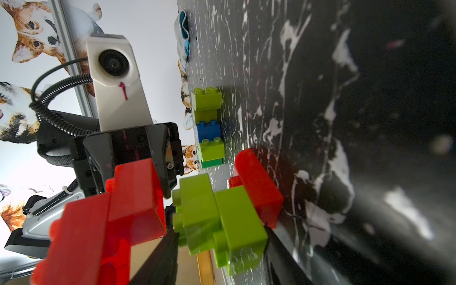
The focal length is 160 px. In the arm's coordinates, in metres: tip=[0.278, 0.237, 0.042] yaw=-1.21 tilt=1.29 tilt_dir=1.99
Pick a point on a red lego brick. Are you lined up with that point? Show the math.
Red lego brick: at (266, 198)
Spot straight below the gripper: (274, 221)
Gap right in the picture ≈ 0.001 m
Gap up in the picture ≈ 0.022 m
Picture right, in the arm's axes = (cos(yaw), sin(yaw)) = (cos(-1.21), sin(-1.21)) = (0.353, -0.936)
Picture up, in the arm's axes = (-sin(yaw), cos(yaw)) = (0.936, 0.353)
Move = gap right * picture right + gap up * picture up = 0.001 * (0.353, -0.936) + 0.022 * (0.936, 0.353) = (0.021, 0.007) m
Goal = tip + move = (0.278, 0.237) + (0.021, 0.007) = (0.299, 0.244) m
Distance to move = sqrt(0.021^2 + 0.007^2) = 0.022 m
Lined up (within 0.02 m)? 0.022 >= 0.02, so no
